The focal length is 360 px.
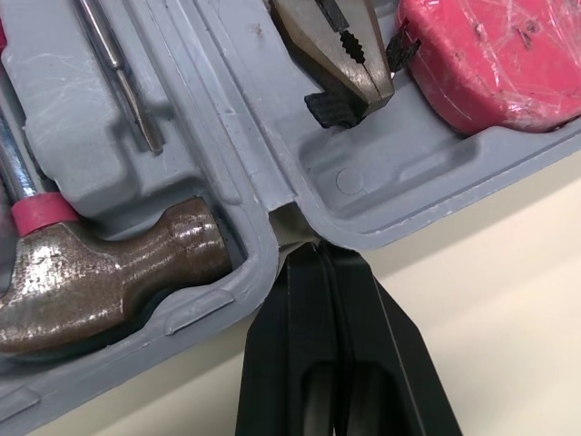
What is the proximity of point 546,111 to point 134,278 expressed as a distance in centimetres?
11.5

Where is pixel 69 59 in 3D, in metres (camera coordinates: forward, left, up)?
(0.089, 0.056, 0.041)

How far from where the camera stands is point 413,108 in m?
0.107

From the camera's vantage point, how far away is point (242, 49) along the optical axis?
9.5cm

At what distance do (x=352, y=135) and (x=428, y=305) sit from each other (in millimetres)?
54

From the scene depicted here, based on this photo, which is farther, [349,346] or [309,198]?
[309,198]

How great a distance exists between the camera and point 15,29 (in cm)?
8.9

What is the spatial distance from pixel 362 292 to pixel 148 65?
0.253 feet

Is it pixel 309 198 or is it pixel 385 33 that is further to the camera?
pixel 385 33

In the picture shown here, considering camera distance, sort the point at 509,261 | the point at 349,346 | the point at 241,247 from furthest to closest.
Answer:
the point at 509,261 → the point at 241,247 → the point at 349,346

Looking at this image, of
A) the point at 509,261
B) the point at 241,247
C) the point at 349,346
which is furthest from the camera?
the point at 509,261

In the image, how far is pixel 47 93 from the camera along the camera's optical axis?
8.7cm

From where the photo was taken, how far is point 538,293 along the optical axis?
0.109m

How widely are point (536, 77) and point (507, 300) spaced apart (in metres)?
0.065

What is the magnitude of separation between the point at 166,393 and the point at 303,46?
0.100 metres

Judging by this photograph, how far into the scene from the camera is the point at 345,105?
0.098 metres

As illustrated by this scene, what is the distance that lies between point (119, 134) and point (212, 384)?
0.069m

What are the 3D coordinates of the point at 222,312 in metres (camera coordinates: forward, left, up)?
(0.078, 0.015, -0.021)

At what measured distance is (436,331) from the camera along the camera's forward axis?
103 millimetres

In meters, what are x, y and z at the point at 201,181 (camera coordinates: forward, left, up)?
(0.090, 0.023, 0.010)

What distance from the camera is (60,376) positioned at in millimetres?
73

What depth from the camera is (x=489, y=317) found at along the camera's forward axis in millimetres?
105

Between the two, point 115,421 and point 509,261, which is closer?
point 115,421
